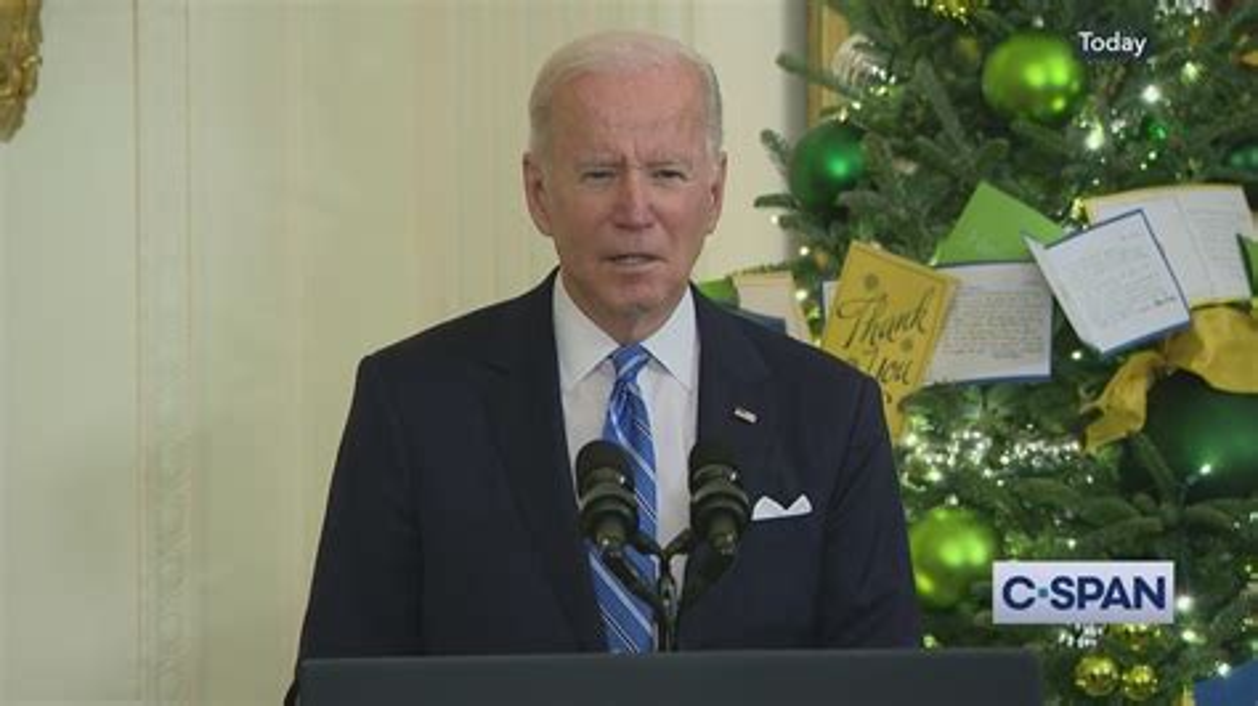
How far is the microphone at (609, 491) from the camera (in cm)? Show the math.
Edge pixels: (596, 440), (615, 555)
Actual span across the view ~ 8.9 cm
Apparent span = sqrt((615 - 596)**2 + (555 - 440)**2) = 117 px
Focal length ~ 4450 px
Depth = focal length * actual span / apparent span = 4450 * 8.9 / 117 = 338.5 cm
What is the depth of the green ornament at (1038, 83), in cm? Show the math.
Edge pixels: (981, 77), (1083, 77)
Actual span across the view ~ 15.1 cm
Apparent span = 1083 - 981 = 102 px
Depth = focal length * actual span / apparent span = 4450 * 15.1 / 102 = 658.8 cm
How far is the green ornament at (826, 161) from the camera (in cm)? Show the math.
Edge pixels: (828, 120), (828, 213)
Actual span across the view ~ 14.9 cm
Apparent span = 213 - 120 = 93 px
Depth = focal length * actual span / apparent span = 4450 * 14.9 / 93 = 713.0 cm
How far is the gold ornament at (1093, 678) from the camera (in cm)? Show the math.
Edge pixels: (1074, 675), (1119, 675)
Actual span across the view ~ 6.3 cm
Apparent span = 1119 - 1074 = 45 px
Depth = focal length * actual span / apparent span = 4450 * 6.3 / 45 = 623.0 cm
